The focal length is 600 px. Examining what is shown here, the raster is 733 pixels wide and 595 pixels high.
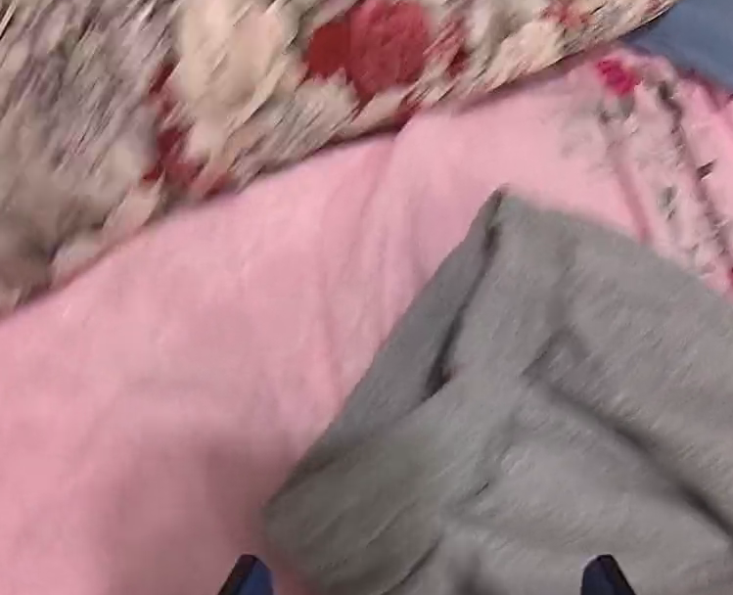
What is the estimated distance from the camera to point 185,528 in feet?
0.579

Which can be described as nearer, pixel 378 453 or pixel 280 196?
pixel 378 453

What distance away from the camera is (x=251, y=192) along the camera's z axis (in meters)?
0.271

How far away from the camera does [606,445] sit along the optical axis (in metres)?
0.238

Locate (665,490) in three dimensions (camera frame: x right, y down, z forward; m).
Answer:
(0.134, 0.083, 0.236)

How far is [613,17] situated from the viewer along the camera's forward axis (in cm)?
40.1

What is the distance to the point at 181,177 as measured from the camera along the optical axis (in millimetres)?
226

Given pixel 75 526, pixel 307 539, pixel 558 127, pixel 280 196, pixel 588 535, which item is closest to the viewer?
pixel 75 526

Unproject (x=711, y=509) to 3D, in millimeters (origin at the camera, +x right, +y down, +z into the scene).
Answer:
(160, 93, 233)

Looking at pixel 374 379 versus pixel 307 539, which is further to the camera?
pixel 374 379

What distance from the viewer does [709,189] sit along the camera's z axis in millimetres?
426

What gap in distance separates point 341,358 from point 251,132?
10.0 cm

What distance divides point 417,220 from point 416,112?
0.074 m

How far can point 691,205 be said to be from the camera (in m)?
0.415

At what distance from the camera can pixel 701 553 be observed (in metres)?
0.224

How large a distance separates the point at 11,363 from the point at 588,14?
402mm

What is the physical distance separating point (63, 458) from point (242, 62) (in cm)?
15.2

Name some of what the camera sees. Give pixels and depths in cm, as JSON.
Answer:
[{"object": "pink sheet", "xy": [52, 454], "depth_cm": 17.4}]
